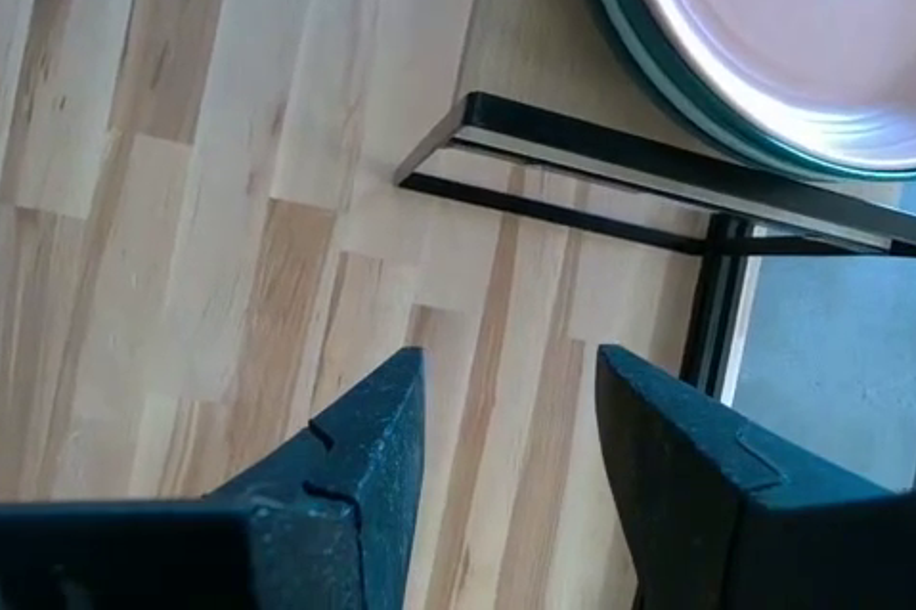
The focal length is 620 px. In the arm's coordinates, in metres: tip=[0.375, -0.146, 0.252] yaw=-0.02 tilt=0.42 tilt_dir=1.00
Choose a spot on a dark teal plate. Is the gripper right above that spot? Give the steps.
Dark teal plate: pixel (639, 37)
Where the gripper would land: (373, 297)
Gap right in the image: about 0.060 m
Gap up in the image: about 0.088 m
Image right, in the arm's axes = (cos(yaw), sin(yaw)) = (cos(-0.02), sin(-0.02)) = (1.000, -0.020)
Image up, in the arm's axes = (-sin(yaw), cos(yaw)) = (0.020, 1.000)
Move = gap right * image right + gap up * image up = 0.060 * (1.000, -0.020) + 0.088 * (0.020, 1.000) = (0.062, 0.087) m
Target = tip + move = (0.375, -0.146) + (0.062, 0.087) = (0.437, -0.059) m
Distance to move = sqrt(0.062^2 + 0.087^2) = 0.107 m
Lined up (within 0.02 m)? 0.107 >= 0.02, so no
